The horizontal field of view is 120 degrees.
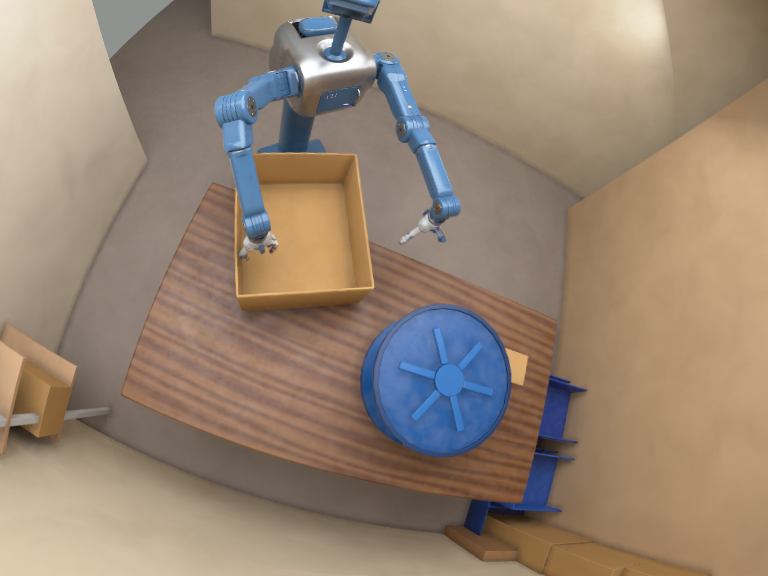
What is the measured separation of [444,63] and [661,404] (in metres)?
2.600

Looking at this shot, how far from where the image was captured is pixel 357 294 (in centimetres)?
122.9

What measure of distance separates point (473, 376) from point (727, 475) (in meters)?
1.349

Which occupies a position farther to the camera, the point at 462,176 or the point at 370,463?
the point at 462,176

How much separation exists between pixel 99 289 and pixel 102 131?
90.8 centimetres

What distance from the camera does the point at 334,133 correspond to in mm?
2439

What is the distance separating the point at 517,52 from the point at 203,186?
224.9 cm

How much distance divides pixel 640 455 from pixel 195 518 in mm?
2162

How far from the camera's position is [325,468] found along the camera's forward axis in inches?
46.67

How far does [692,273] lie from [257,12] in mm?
3422

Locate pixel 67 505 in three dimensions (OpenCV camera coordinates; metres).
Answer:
(-0.994, 0.683, 0.694)

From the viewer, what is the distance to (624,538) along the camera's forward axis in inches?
51.59

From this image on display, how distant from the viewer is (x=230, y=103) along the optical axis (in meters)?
0.784

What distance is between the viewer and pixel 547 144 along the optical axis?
8.810ft

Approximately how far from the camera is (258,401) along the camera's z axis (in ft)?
3.873

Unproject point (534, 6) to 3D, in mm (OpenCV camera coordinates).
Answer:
(919, -1720, 1640)

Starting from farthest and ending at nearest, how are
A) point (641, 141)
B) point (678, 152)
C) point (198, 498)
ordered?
point (641, 141) > point (678, 152) > point (198, 498)

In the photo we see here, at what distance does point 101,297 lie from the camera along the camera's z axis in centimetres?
169.6

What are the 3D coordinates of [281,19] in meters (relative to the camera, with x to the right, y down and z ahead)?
(-0.773, -2.024, 2.170)

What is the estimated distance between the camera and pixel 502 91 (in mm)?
2358

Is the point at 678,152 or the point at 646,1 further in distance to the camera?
the point at 678,152

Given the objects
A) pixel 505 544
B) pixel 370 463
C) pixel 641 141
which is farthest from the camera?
pixel 641 141
